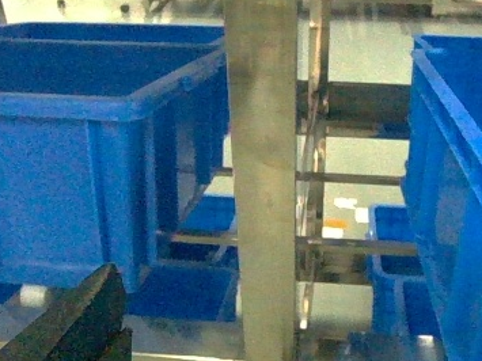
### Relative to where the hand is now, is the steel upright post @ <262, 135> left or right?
left

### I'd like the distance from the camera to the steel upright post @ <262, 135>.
~31.3 cm

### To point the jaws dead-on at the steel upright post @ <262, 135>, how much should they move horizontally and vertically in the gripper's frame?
3.4 cm left; 7.7 cm down

